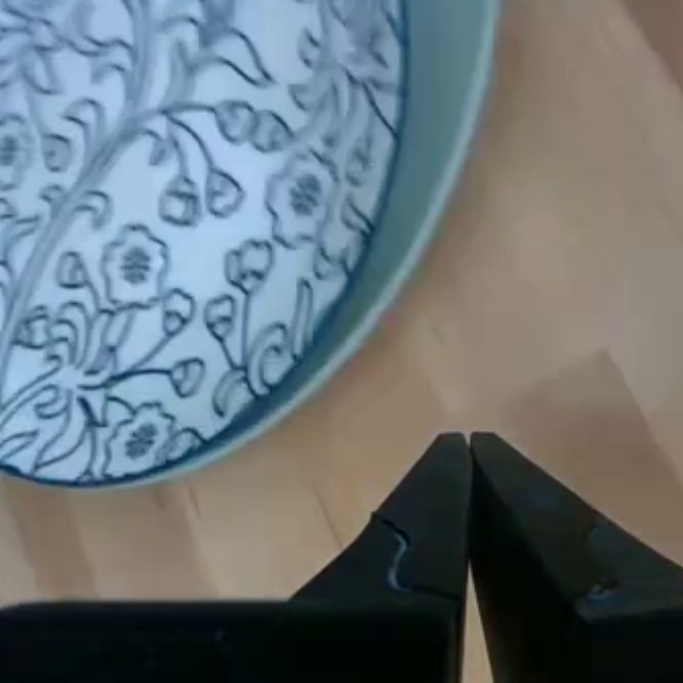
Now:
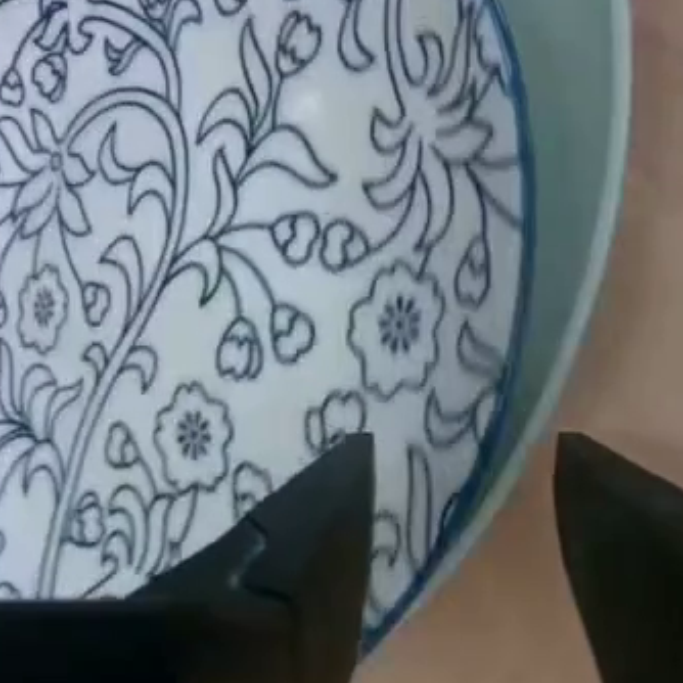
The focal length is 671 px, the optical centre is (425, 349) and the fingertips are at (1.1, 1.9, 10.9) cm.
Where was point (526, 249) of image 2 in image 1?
[395, 151]
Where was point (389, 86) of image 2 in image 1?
[318, 14]
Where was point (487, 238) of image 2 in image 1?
[372, 139]
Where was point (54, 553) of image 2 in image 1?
[4, 352]
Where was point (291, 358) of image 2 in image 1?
[221, 212]
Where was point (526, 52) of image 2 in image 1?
[416, 17]
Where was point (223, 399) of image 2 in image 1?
[163, 239]
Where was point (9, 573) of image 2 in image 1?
out of view
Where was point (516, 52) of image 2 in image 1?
[408, 13]
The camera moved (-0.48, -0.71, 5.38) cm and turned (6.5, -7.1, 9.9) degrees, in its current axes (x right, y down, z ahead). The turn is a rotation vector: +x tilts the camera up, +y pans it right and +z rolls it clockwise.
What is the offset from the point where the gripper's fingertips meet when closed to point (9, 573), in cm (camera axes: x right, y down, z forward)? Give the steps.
In image 1: out of view, so can't triangulate
Estimated depth ≈ 17.6 cm
Right of the camera ≈ -11.1 cm
Down from the camera ≈ 6.0 cm
Offset = (right, down, depth) − fingertips = (-11.1, 6.0, 17.6) − (1.1, 1.9, 10.9) = (-12.2, 4.1, 6.7) cm
Between the fingers? no
